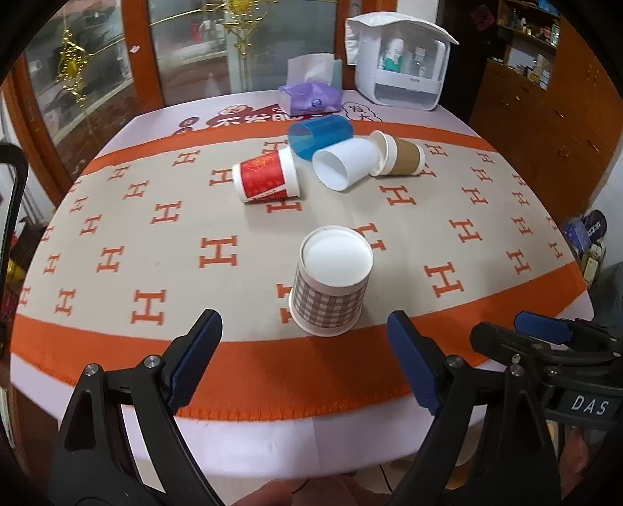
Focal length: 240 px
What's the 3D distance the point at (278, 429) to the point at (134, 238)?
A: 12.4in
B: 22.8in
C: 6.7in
A
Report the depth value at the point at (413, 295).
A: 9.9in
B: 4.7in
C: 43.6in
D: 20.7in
A
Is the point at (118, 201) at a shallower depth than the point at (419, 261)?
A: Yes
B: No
B
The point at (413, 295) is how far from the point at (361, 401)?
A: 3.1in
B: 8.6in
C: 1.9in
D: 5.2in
D
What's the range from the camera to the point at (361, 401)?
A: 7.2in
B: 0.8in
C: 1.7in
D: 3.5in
A
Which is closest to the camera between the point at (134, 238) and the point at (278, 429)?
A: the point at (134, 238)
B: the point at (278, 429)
B
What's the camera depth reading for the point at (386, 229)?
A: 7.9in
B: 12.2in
B
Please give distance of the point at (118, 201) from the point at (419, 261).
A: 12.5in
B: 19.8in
B
